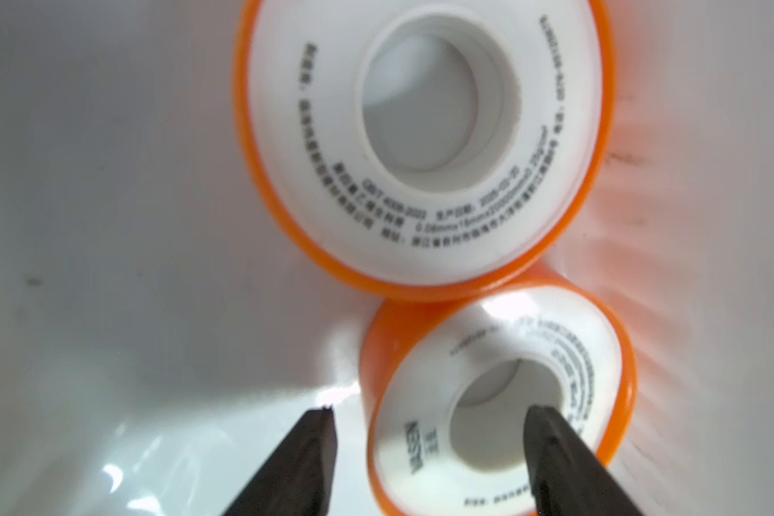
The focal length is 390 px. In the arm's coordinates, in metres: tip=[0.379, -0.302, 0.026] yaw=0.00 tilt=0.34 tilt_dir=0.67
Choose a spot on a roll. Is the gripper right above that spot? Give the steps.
Roll: at (423, 68)
Where the gripper would land: (441, 428)
Error right in the picture: about -0.001 m
Error up in the picture: about 0.080 m
Picture right, in the arm's axes = (cos(yaw), sin(yaw)) = (cos(0.00), sin(0.00)) = (1.000, 0.000)
Picture up, in the arm's axes = (-sin(yaw), cos(yaw)) = (0.000, 1.000)
Move = error right * picture right + error up * picture up = -0.001 * (1.000, 0.000) + 0.080 * (0.000, 1.000) = (-0.001, 0.080) m
Goal = tip + move = (0.379, -0.302) + (-0.001, 0.080) = (0.378, -0.222) m
Distance to move = sqrt((-0.001)^2 + 0.080^2) = 0.080 m
Lined up (within 0.02 m)? 0.080 >= 0.02, so no
